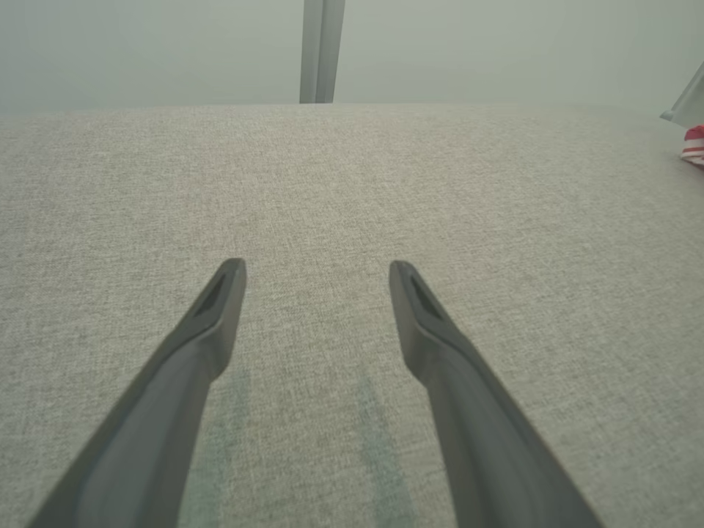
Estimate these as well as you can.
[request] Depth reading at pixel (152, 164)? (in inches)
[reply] about 8.5 inches
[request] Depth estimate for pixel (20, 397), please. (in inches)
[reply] about 4.3 inches
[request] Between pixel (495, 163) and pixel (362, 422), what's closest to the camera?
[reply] pixel (362, 422)
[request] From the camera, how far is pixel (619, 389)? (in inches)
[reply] about 6.3 inches
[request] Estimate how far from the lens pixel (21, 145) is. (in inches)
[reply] about 8.5 inches
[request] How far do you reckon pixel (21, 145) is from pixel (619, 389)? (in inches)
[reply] about 14.5 inches
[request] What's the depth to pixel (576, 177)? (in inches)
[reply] about 11.3 inches
